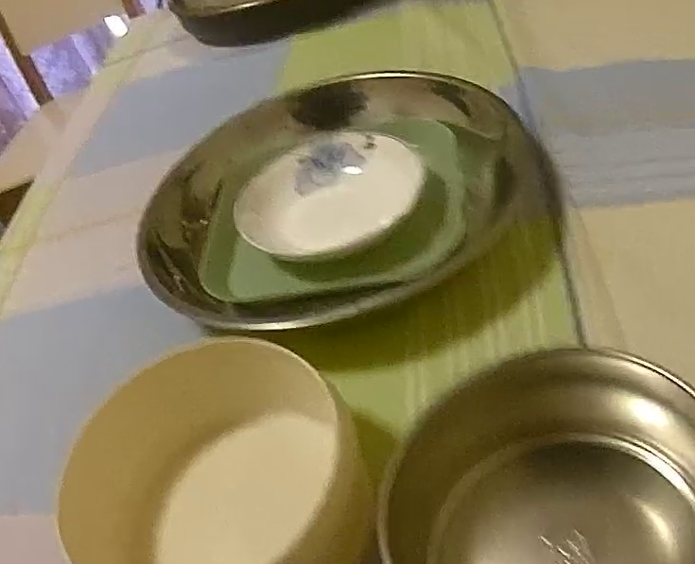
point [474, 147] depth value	15 inches.
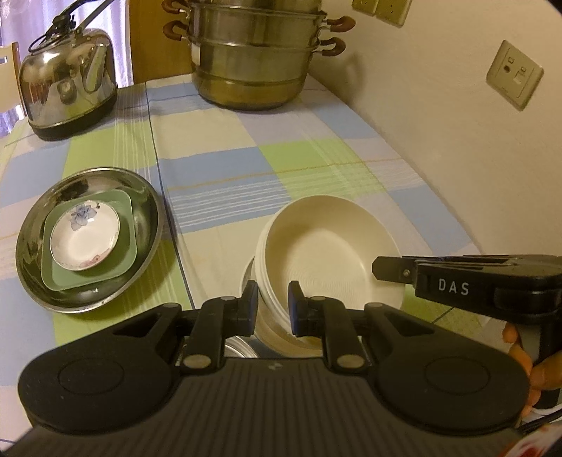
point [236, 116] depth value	19 inches.
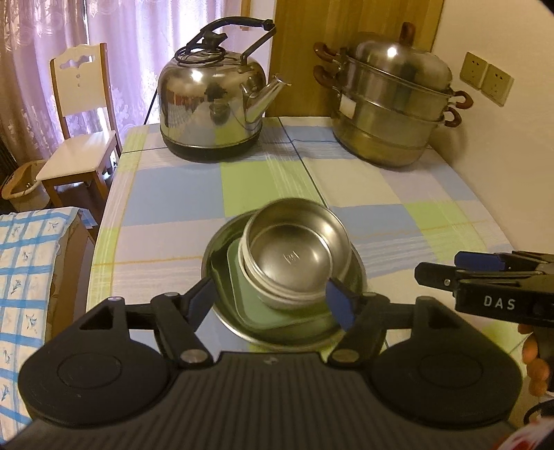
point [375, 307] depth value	4 inches.
